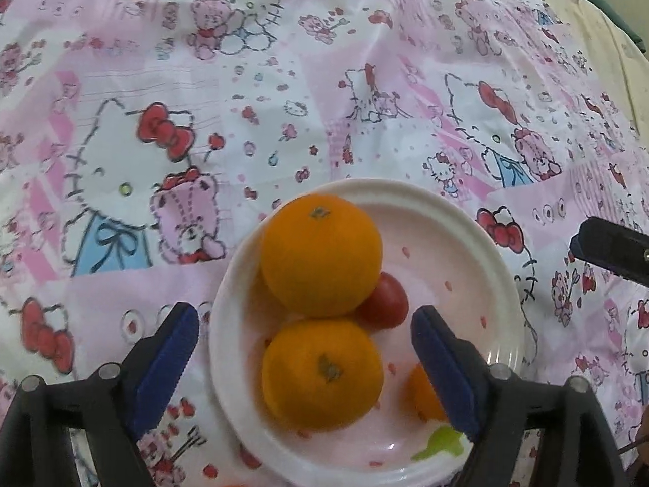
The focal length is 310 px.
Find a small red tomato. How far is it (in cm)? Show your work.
Pixel: (383, 301)
Edges: (371, 328), (401, 284)
Apparent size = √((401 - 371)² + (328 - 284)²) = 53 px
Real size ≈ 3.1 cm
Depth = focal length · real size / apparent size = 310 · 3.1 / 53 = 18.1 cm
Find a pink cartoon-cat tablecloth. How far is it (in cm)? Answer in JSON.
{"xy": [251, 79], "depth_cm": 22.4}
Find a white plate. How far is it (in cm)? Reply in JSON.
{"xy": [497, 284], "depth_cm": 18.3}
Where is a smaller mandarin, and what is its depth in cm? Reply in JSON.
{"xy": [422, 393], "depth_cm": 14.3}
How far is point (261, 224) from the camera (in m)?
0.174
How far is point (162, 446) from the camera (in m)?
0.127
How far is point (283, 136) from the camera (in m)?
0.205
